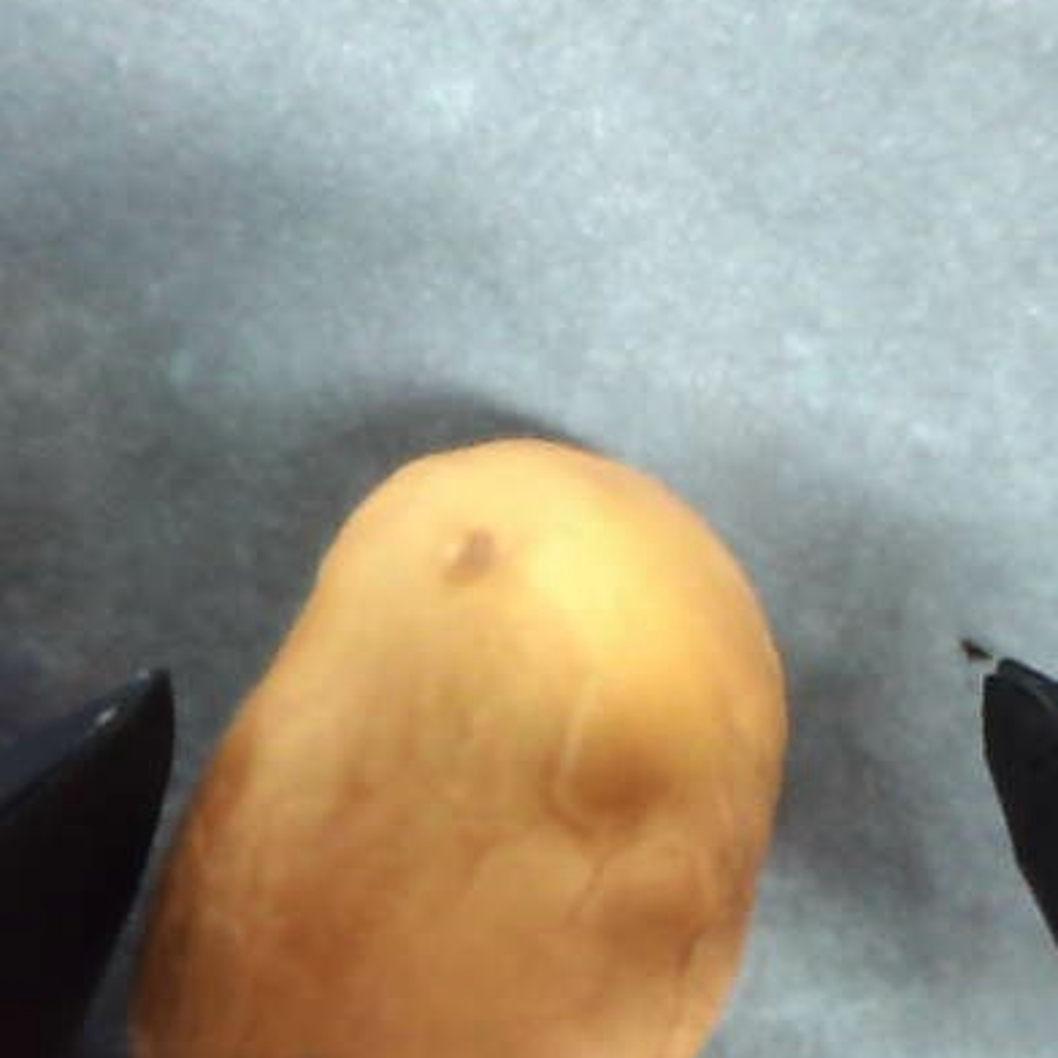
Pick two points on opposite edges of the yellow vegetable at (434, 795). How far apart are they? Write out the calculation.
Physical size: about 5.7 cm
Opposite edges: (223, 746), (755, 870)
Apparent size = sqrt((755 - 223)^2 + (870 - 746)^2) = 546 px
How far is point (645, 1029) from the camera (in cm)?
11.6
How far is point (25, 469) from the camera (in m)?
0.183
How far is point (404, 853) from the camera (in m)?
0.113
